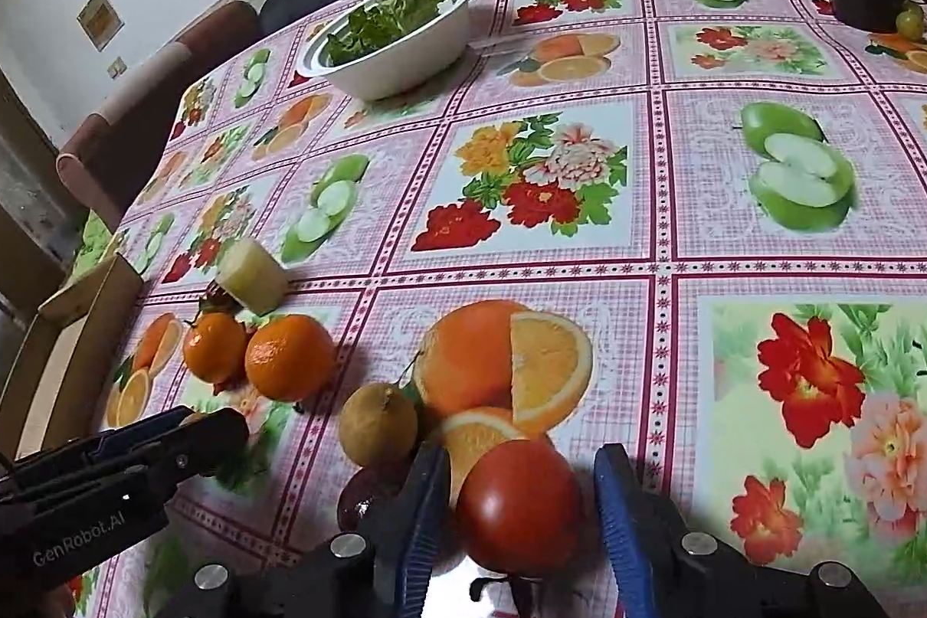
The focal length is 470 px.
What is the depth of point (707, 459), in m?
0.121
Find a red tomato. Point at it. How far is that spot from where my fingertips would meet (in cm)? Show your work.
Where the fingertips would meet: at (522, 465), depth ≈ 12.9 cm
Red tomato: at (519, 508), depth ≈ 10.5 cm
Forward = object depth - fingertip depth = 10.5 - 12.9 = -2.4 cm
Right of the fingertips ≈ -0.1 cm
Down from the fingertips ≈ 0.4 cm
Distance = √(forward² + right² + down²) = √((-2.4)² + (-0.1)² + 0.4²) = 2.4 cm
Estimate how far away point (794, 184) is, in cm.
16.2
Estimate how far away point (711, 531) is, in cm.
11.0
